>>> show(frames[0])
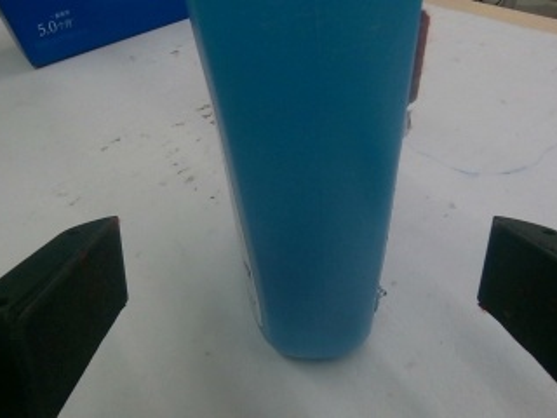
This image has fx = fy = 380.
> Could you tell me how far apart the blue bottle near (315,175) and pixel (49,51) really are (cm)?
About 45.2 centimetres, straight-line.
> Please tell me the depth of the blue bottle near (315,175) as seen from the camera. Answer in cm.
About 8.6 centimetres from the camera.
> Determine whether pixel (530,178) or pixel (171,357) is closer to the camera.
Pixel (171,357) is in front.
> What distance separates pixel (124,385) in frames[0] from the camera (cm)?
Somewhere near 15.2 centimetres.
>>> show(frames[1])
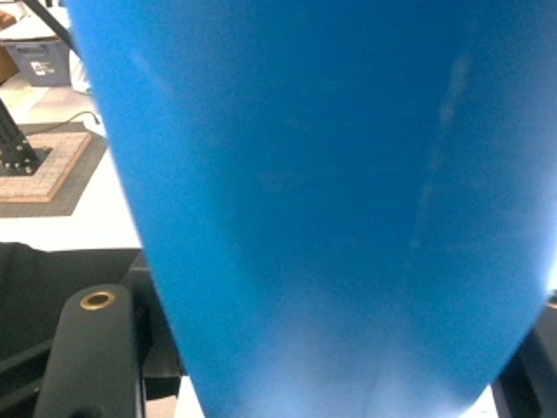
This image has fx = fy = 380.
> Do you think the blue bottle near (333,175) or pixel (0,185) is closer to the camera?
The closer one is the blue bottle near (333,175).
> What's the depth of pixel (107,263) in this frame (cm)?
Roughly 39.3 centimetres from the viewpoint.
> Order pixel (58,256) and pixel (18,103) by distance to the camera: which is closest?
Pretty sure it's pixel (58,256).
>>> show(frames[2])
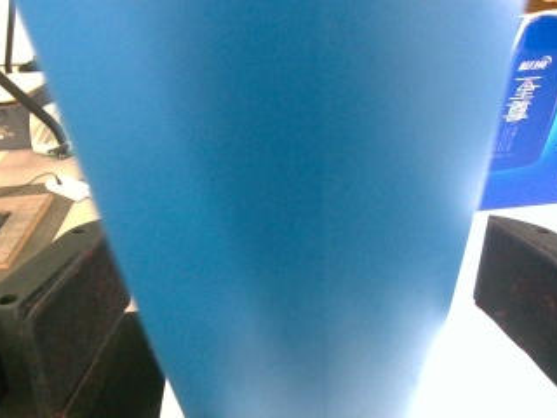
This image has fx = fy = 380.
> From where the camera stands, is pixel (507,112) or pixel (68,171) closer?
That would be pixel (507,112).
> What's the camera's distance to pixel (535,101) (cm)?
Maybe 26.9 centimetres.
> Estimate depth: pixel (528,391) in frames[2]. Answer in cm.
Roughly 20.5 centimetres.
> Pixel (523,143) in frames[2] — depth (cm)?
Roughly 29.2 centimetres from the viewpoint.
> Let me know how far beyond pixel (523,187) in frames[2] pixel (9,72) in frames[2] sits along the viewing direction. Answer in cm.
227.7 centimetres behind.
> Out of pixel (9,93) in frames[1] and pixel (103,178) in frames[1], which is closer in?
I'd say pixel (103,178) in frames[1].
